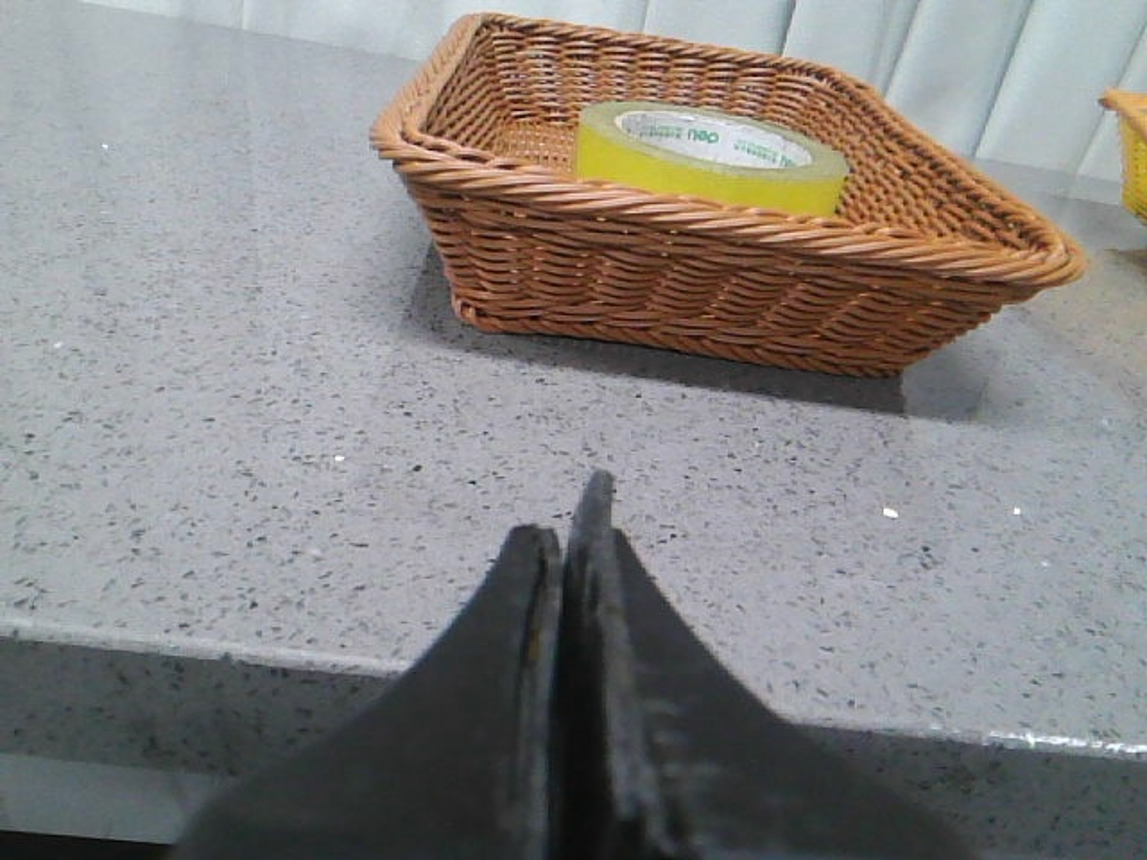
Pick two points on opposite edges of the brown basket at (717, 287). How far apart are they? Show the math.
Actual span ≈ 23.1 cm
Opposite edges: (381, 157), (1082, 253)
Span in the image = √((1082 − 381)² + (253 − 157)²) = 708 px
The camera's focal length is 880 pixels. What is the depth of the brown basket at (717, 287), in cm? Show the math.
Distance = focal length × actual span / span in the image = 880 × 23.1 / 708 = 28.7 cm
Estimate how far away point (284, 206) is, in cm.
39.0
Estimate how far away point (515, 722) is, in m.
0.069
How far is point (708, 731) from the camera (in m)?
0.069
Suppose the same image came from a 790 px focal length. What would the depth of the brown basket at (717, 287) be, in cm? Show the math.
Distance = focal length × actual span / span in the image = 790 × 23.1 / 708 = 25.8 cm
